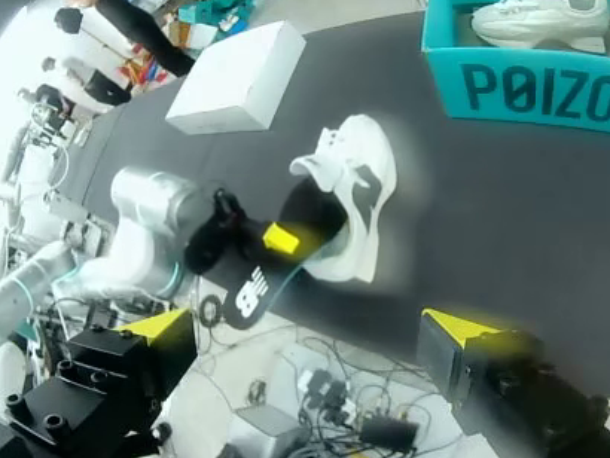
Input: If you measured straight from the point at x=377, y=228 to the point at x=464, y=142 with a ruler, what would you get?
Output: 0.202 m.
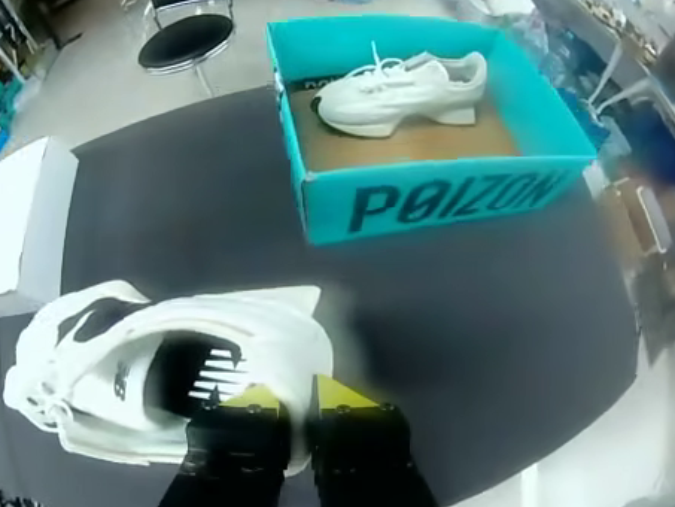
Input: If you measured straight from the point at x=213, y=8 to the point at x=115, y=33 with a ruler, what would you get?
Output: 0.987 m.
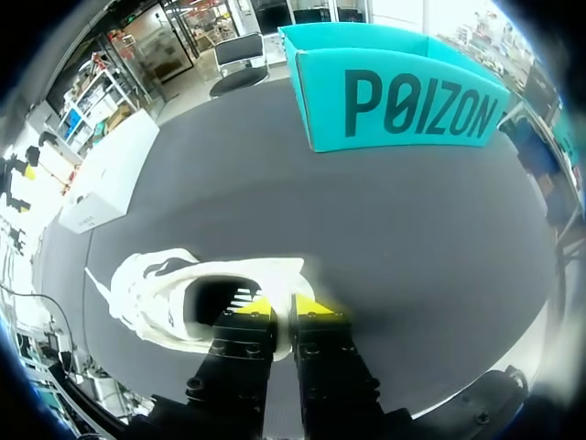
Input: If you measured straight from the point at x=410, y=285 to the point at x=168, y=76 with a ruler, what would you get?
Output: 5.573 m.
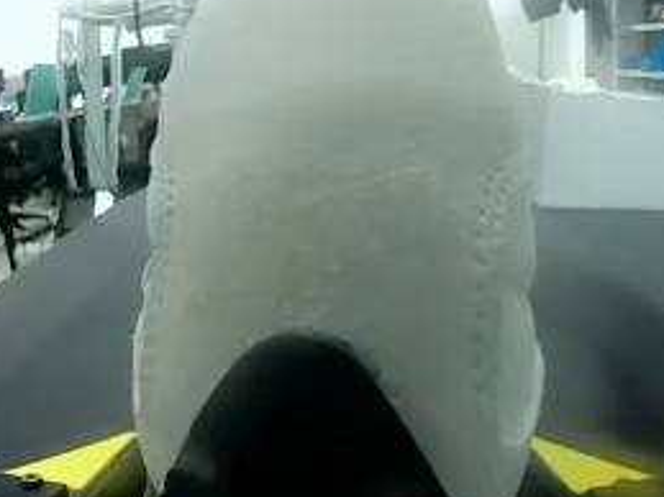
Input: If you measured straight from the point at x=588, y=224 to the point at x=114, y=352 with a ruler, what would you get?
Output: 0.336 m.
